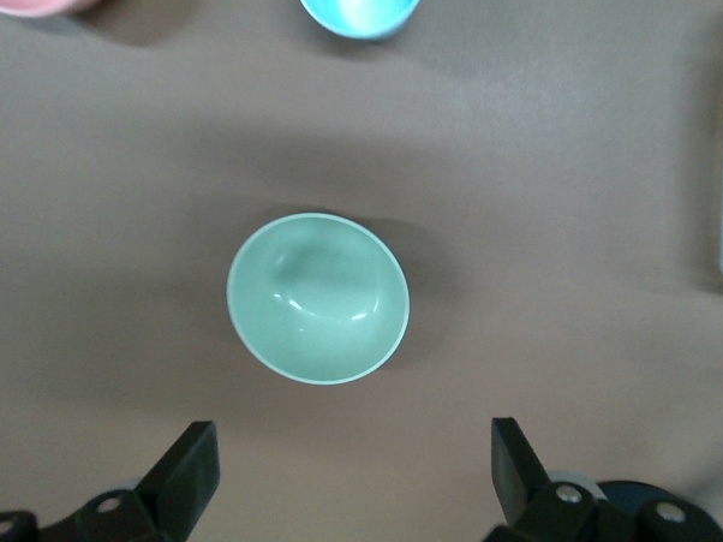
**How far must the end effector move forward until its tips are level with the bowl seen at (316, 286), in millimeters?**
229 millimeters.

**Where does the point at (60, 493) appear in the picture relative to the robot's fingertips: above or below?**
Below.

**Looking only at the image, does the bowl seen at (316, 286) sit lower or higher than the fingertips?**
Higher.

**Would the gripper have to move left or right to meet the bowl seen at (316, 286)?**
Left.

